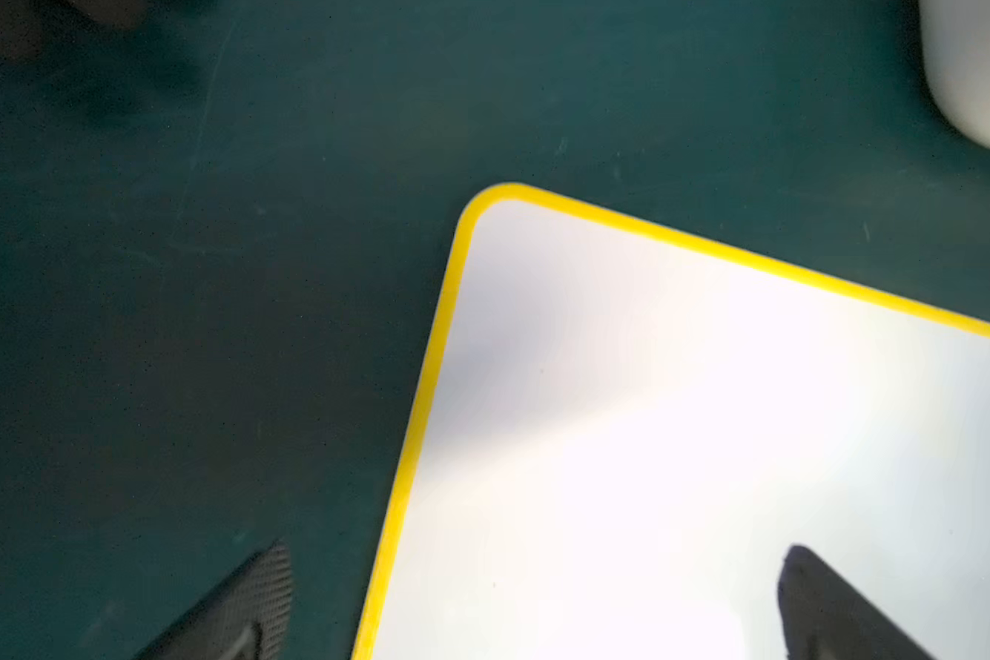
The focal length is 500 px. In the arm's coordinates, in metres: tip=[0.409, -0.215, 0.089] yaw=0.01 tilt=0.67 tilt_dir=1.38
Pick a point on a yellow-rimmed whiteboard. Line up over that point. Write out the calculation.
Yellow-rimmed whiteboard: at (684, 406)
Where the gripper would land: (496, 473)
Gap right in the image ≈ 0.068 m
Gap up in the image ≈ 0.019 m
Image right, in the arm's axes = (cos(yaw), sin(yaw)) = (cos(0.01), sin(0.01)) = (1.000, 0.010)
Image up, in the arm's axes = (-sin(yaw), cos(yaw)) = (-0.010, 1.000)
Move = gap right × image right + gap up × image up = 0.068 × (1.000, 0.010) + 0.019 × (-0.010, 1.000) = (0.068, 0.020) m
Target = tip + move = (0.409, -0.215) + (0.068, 0.020) = (0.477, -0.195) m
Length of the move = √(0.068² + 0.020²) = 0.071 m
Lined up already (within 0.02 m)? 0.071 ≥ 0.02, so no
